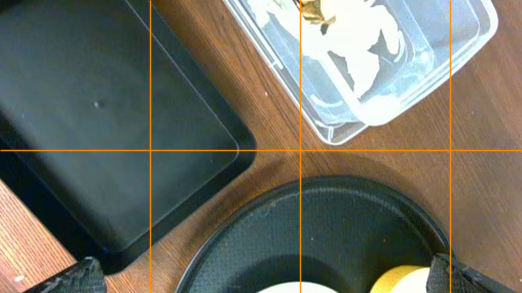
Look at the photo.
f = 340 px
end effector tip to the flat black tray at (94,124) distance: 28.2 centimeters
